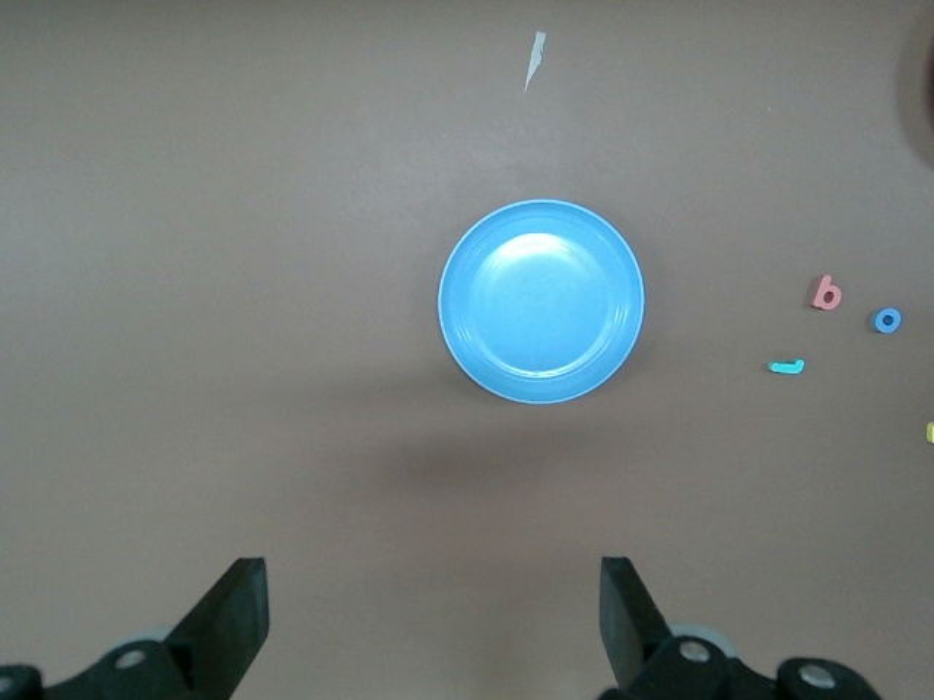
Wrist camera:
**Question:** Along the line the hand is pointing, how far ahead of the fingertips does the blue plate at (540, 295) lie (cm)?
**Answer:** 40.4

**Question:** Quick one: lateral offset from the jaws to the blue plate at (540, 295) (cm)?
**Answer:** right: 7.8

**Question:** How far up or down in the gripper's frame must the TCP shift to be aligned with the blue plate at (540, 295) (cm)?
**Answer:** up: 8.7

